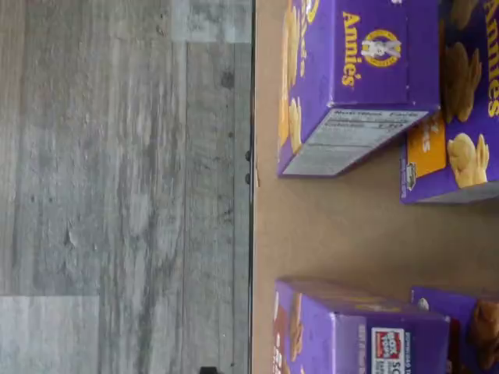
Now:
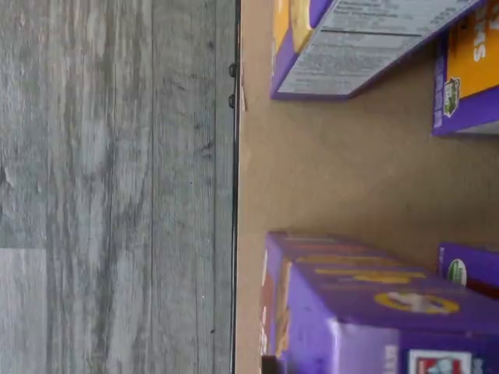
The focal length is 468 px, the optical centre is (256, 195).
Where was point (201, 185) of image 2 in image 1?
[223, 243]
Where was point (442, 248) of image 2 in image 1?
[412, 291]
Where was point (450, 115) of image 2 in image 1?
[411, 189]
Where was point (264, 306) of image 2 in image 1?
[277, 333]
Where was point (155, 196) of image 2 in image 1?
[186, 253]
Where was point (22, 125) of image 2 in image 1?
[84, 198]
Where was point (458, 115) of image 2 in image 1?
[416, 189]
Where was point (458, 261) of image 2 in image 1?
[423, 299]
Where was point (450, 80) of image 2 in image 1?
[409, 164]
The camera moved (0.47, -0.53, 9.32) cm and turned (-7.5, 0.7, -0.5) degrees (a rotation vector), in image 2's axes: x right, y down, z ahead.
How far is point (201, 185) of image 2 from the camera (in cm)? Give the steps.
In image 1: (223, 243)
Lens distortion: small
Corrected for the turn = (223, 243) rotated by (7.5, -0.7, 0.5) degrees = (217, 181)
Shift in x = 217 - 201 = 16 px
Pixels from centre = 217 - 256 = -39 px
Depth = (focal length · move right - pixels from centre · move ahead) / shift = (468 · 0.47 - (-39) · 9.32) / 16 = (219.96 - (-363.48)) / 16 = 583.44 / 16 = 36.5 cm
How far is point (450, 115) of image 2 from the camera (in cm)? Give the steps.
In image 1: (411, 189)
Lens distortion: small
Corrected for the turn = (411, 189) rotated by (7.5, -0.7, 0.5) degrees = (407, 129)
Shift in x = 407 - 450 = -43 px
Pixels from centre = 407 - 256 = 151 px
Depth = (focal length · move right - pixels from centre · move ahead) / shift = (468 · 0.47 - 151 · 9.32) / (-43) = (219.96 - 1407.32) / (-43) = -1187.36 / (-43) = 27.6 cm
